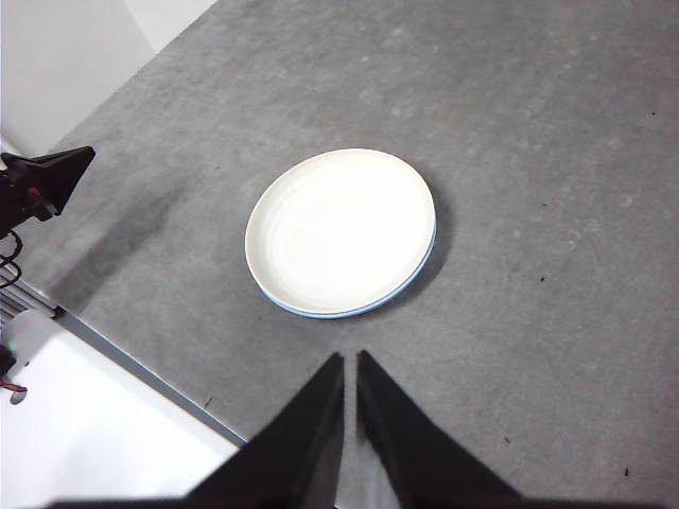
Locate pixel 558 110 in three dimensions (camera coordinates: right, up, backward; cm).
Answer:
(23.9, 16.2, -54.6)

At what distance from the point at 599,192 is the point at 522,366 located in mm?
199

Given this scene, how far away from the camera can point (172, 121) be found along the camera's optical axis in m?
0.74

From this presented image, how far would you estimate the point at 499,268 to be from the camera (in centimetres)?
45.2

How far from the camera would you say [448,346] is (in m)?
0.42

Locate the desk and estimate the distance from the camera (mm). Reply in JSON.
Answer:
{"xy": [552, 158], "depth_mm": 510}

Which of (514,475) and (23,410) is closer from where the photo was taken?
(514,475)

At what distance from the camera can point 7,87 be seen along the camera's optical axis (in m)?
1.26

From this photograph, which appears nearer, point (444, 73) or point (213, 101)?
point (444, 73)

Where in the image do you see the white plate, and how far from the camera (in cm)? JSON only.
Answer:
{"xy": [340, 230], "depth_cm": 51.8}

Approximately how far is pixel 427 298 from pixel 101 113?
662mm

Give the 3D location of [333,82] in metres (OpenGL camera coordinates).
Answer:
(-0.021, 0.247, -0.690)

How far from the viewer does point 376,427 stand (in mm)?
88

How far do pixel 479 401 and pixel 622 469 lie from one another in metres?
0.11

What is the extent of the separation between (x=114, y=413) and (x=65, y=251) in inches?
10.39

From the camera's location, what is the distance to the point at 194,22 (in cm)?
90.8

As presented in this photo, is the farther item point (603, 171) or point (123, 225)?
point (123, 225)

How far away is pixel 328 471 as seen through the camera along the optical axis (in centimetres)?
9.3

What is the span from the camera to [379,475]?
0.09 m
